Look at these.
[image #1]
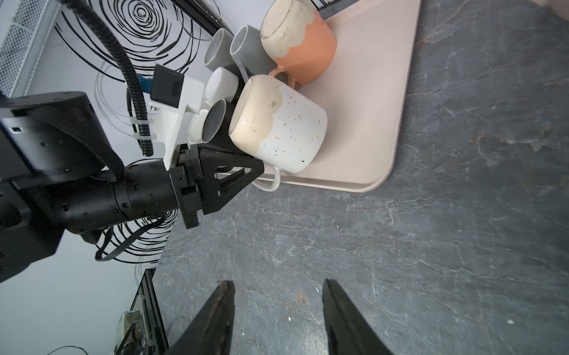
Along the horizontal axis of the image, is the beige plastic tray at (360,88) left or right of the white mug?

right

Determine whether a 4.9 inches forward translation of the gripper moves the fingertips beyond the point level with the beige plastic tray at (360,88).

no

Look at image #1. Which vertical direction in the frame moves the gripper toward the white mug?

up

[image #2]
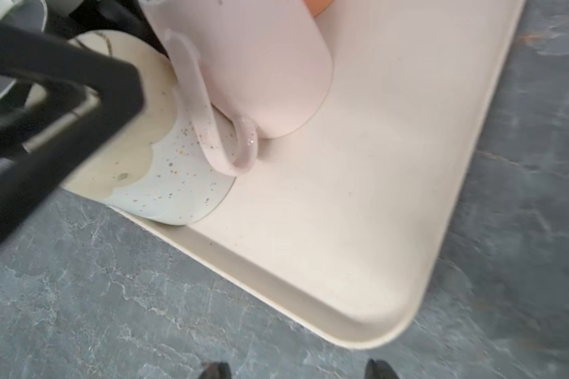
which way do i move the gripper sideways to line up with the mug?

left

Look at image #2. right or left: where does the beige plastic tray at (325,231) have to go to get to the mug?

left

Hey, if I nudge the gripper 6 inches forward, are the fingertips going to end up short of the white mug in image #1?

yes

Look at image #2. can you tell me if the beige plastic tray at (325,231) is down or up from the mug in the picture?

down

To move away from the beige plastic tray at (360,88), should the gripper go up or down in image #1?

down

